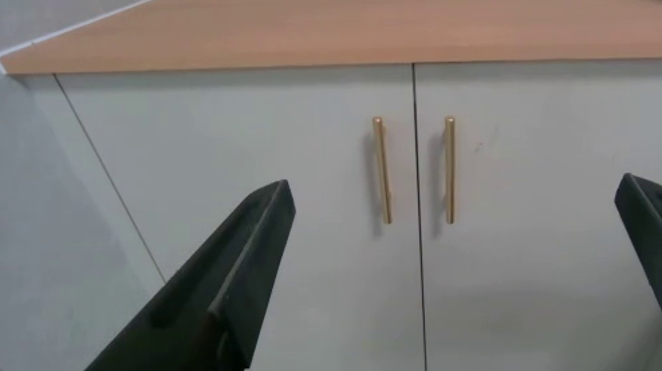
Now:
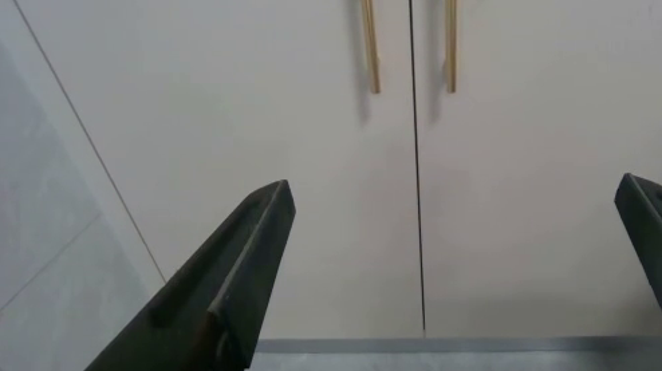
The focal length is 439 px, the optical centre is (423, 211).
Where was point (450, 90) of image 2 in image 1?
[450, 221]
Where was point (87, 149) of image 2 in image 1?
[142, 253]
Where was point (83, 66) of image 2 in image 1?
[144, 195]
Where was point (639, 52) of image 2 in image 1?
[607, 189]
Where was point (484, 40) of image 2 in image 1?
[478, 181]
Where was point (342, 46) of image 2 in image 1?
[360, 184]
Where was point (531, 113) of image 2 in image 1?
[517, 230]
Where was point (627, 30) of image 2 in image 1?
[596, 174]
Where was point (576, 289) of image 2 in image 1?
[560, 357]
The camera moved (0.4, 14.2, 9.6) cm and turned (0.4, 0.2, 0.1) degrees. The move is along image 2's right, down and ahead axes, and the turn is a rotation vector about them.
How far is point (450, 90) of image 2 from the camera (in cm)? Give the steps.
Same point in image 1: (450, 221)
Lens distortion: small
Without the rotation = (450, 221) rotated by (-0.4, -0.2, -0.1) degrees = (448, 224)
Shift in y = 224 - 90 = 134 px
Pixels from centre = 224 - 211 = 13 px
Depth = (focal length × move down - pixels from centre × move ahead) / shift = (439 × 14.2 - 13 × 9.6) / 134 = (6233.8 - 124.8) / 134 = 6109 / 134 = 45.6 cm
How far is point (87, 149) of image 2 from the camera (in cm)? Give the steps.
Same point in image 1: (142, 253)
Lens distortion: small
Without the rotation = (142, 253) rotated by (-0.4, -0.2, -0.1) degrees = (140, 257)
Shift in y = 257 - 149 = 108 px
Pixels from centre = 257 - 211 = 46 px
Depth = (focal length × move down - pixels from centre × move ahead) / shift = (439 × 14.2 - 46 × 9.6) / 108 = (6233.8 - 441.6) / 108 = 5792.2 / 108 = 53.6 cm
